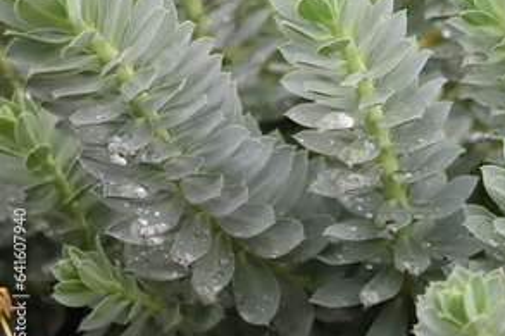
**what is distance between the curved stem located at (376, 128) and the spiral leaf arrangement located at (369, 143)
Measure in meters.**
0.010 metres

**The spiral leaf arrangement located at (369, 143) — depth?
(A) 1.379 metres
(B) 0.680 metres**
(B) 0.680 metres

